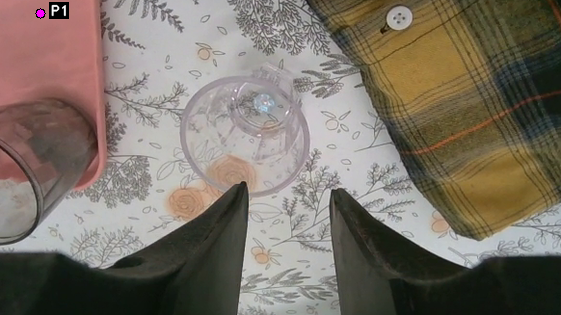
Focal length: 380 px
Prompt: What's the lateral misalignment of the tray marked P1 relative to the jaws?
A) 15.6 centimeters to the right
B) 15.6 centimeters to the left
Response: B)

